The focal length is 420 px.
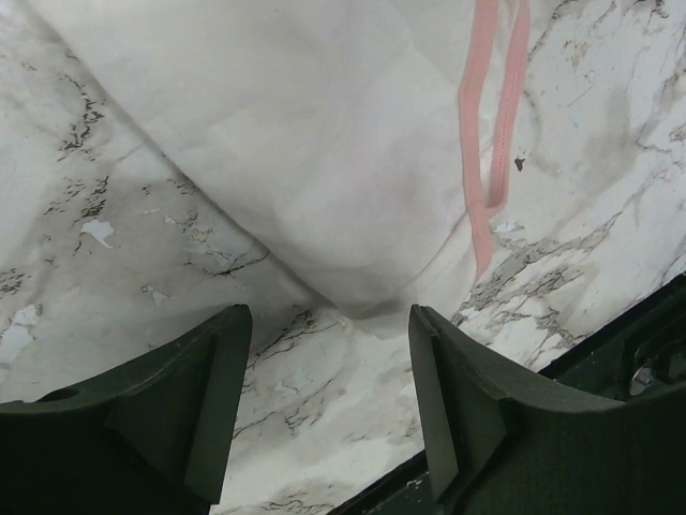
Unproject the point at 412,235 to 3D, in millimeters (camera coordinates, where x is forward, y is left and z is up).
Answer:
(158, -25, 10)

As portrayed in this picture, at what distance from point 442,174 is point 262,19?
3.28 inches

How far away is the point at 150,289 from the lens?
0.443 ft

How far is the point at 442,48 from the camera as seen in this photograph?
0.505ft

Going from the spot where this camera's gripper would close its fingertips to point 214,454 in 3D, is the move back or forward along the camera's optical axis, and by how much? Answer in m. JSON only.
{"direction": "back", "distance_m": 0.036}

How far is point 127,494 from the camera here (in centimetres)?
7.0

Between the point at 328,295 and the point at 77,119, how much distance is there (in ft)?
0.318

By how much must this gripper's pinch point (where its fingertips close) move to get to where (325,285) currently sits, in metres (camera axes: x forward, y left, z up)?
(0.005, 0.001, 0.010)

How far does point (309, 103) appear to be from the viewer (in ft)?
0.413

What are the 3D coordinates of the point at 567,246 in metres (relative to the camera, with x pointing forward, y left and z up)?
(0.231, -0.122, 0.009)

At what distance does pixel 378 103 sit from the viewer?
0.142 metres

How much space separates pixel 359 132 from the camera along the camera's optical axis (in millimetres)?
139

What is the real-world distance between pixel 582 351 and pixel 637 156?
131 millimetres

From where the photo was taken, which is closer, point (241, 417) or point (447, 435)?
point (447, 435)

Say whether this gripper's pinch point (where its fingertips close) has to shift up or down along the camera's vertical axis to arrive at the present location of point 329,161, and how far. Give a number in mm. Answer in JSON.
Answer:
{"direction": "up", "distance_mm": 51}

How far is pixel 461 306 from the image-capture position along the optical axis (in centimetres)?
20.7

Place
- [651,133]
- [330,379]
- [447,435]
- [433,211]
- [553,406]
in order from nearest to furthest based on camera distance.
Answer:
[553,406] < [447,435] < [433,211] < [330,379] < [651,133]

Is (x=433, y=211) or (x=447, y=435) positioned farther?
(x=433, y=211)

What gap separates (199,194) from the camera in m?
0.132

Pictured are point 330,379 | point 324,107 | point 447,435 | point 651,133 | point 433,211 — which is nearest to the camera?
point 447,435

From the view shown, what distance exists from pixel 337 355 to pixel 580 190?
0.155 metres

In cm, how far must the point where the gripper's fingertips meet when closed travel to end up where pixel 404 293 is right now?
3.5

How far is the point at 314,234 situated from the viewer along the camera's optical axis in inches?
5.40

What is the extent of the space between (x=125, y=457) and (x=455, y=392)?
0.210 feet

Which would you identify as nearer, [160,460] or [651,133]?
[160,460]

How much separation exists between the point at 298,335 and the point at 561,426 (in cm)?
12.9

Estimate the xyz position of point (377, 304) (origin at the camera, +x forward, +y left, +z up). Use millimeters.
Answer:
(165, -12, -16)
